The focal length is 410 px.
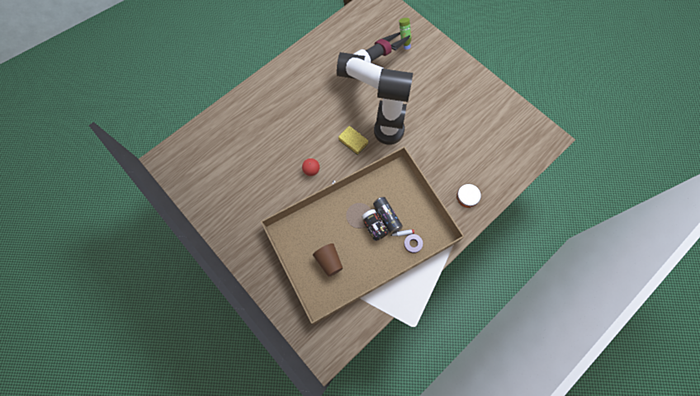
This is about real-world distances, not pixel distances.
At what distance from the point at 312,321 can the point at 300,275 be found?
0.572 ft

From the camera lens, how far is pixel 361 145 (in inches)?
63.56

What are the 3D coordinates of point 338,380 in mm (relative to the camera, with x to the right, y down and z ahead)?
(-57, 869, 1971)

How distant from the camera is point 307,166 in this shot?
1558mm

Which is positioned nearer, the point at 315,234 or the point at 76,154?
the point at 315,234

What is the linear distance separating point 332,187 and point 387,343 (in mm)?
923

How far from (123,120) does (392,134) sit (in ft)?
5.735

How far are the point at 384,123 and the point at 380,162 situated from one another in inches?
5.90

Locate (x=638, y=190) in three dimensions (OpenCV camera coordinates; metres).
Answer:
(1.562, -0.038, 2.244)

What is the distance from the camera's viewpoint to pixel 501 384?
1.210m

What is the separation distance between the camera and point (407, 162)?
5.280 feet

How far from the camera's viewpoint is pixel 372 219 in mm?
1477

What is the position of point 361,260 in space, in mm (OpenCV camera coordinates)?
(43, 225, 1496)

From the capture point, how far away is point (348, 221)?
1.541 meters

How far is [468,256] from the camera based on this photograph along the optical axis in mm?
2150

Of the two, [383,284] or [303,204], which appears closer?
[383,284]

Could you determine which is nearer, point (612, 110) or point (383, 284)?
point (383, 284)

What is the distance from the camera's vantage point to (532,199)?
2.243 meters

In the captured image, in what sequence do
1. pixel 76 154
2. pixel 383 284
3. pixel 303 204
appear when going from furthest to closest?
pixel 76 154, pixel 303 204, pixel 383 284

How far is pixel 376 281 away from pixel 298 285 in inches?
10.98

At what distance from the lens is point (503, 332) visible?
167.8 cm

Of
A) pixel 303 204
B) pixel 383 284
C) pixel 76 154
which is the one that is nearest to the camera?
pixel 383 284

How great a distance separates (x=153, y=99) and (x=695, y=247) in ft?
10.211
